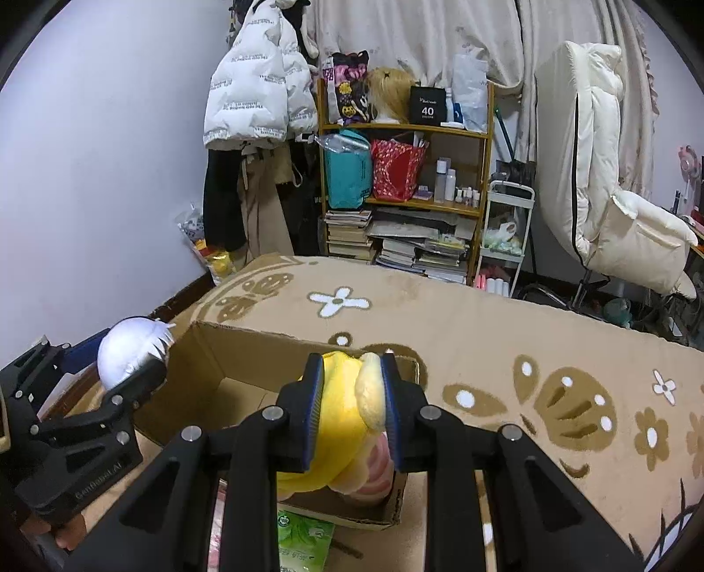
**For the brown flower-patterned blanket located at x=484, y=325 and the shelf located at x=440, y=206, which is farther from the camera?**
Of the brown flower-patterned blanket located at x=484, y=325 and the shelf located at x=440, y=206, the more distant from the viewpoint is the shelf.

**Can you tell me whether point x=251, y=202 or the doll located at x=129, y=352 is closer to the camera?**
Between point x=251, y=202 and the doll located at x=129, y=352, the one that comes first in depth is the doll located at x=129, y=352.

**Tell me how far it is between the brown flower-patterned blanket located at x=484, y=325 and the shelf located at x=440, y=206.**
distance from the brown flower-patterned blanket located at x=484, y=325 to the shelf located at x=440, y=206 is roughly 752 mm

**Estimate the camera's range to the box located at x=228, y=356.**
The depth of the box located at x=228, y=356 is 296 mm.

**Estimate depth: the yellow plush toy located at x=341, y=409.**
The yellow plush toy located at x=341, y=409 appears at a camera distance of 98 mm.

**How far does point x=287, y=434 lie from the point of view of this shot?**
The camera sees point x=287, y=434 at a depth of 72 mm.

**Estimate the distance from the camera to point x=412, y=511.**
From the look of it, point x=412, y=511 is 201 mm from the camera.

**Which is nearer to us in this shot, point x=385, y=339 or point x=303, y=418?**
Comparing point x=385, y=339 with point x=303, y=418, the nearer to the camera is point x=303, y=418.

